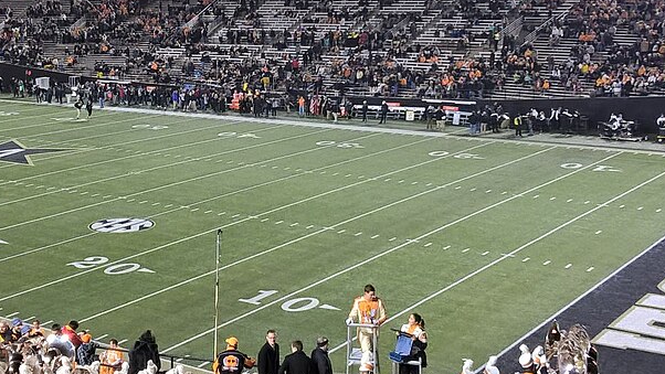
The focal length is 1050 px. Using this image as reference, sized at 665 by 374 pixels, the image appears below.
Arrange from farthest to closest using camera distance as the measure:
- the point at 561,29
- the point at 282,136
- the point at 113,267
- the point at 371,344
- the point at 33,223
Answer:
the point at 561,29
the point at 282,136
the point at 33,223
the point at 113,267
the point at 371,344

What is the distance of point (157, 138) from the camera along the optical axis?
120 feet

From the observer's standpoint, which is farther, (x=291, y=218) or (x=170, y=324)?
(x=291, y=218)

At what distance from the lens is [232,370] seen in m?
11.8

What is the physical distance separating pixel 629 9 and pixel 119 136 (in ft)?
74.6

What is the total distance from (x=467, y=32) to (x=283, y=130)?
43.8 ft

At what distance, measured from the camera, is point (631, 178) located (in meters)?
29.0

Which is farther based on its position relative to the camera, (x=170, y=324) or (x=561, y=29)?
(x=561, y=29)

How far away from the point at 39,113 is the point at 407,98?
15.8m

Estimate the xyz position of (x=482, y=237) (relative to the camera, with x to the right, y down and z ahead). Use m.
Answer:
(3.03, 1.03, 21.95)

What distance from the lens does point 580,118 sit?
37.5 meters

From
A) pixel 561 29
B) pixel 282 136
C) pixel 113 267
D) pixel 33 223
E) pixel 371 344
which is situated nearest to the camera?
pixel 371 344

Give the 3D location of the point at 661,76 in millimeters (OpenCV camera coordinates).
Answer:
(11685, -3980, 38740)

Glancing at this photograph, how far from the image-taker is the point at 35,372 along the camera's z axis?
30.8ft

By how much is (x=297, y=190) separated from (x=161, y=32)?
108 feet

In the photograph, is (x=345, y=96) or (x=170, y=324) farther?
(x=345, y=96)

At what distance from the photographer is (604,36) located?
44.2 metres

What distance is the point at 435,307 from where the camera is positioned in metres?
17.3

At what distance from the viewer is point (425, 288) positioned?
18.4 metres

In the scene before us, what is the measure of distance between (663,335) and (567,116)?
22.3 m

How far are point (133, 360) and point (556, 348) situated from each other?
4948 mm

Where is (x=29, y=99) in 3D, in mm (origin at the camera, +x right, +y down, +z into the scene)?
(-14856, -4259, 50296)

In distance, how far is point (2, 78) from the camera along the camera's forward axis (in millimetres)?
54180
